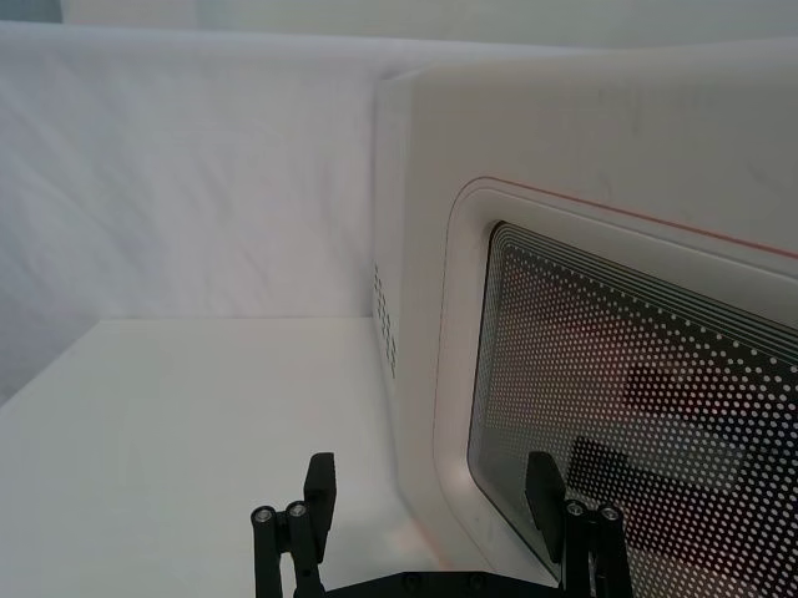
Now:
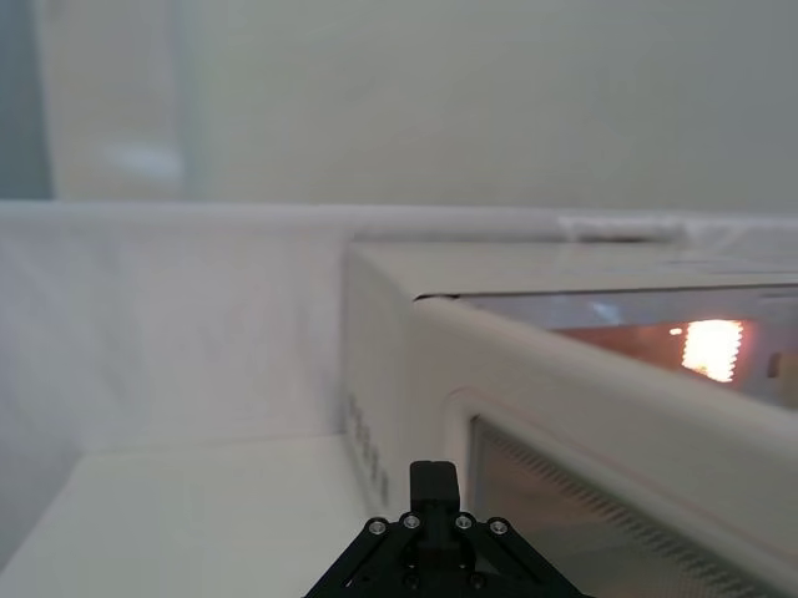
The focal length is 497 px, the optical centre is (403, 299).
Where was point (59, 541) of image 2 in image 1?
[51, 393]
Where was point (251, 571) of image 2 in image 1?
[240, 440]
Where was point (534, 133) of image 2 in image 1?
out of view
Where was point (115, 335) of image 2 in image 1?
[117, 187]
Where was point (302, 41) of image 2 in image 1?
out of view
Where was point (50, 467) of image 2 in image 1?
[65, 329]
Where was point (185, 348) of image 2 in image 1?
[193, 206]
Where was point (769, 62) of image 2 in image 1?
out of view
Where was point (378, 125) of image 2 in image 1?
out of view
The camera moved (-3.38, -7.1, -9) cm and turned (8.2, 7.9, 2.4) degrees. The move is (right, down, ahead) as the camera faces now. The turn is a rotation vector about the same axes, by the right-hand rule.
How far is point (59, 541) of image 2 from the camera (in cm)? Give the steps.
In image 1: (51, 393)
Lens distortion: small
Corrected for the turn = (51, 393) rotated by (-8.2, -7.9, -2.4) degrees = (-77, 505)
Parallax in x = -77 - 59 = -136 px
Pixels from centre = -77 - 403 = -480 px
Depth = (focal length × move right - pixels from centre × move ahead) / parallax = (497 × (-3.38) - (-480) × (-9)) / (-136) = (-1679.86 - 4320) / (-136) = -5999.86 / (-136) = 44.1 cm
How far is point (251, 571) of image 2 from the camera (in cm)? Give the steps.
In image 1: (240, 440)
Lens distortion: small
Corrected for the turn = (240, 440) rotated by (-8.2, -7.9, -2.4) degrees = (156, 541)
Parallax in x = 156 - 251 = -95 px
Pixels from centre = 156 - 403 = -247 px
Depth = (focal length × move right - pixels from centre × move ahead) / parallax = (497 × (-3.38) - (-247) × (-9)) / (-95) = (-1679.86 - 2223) / (-95) = -3902.86 / (-95) = 41.1 cm
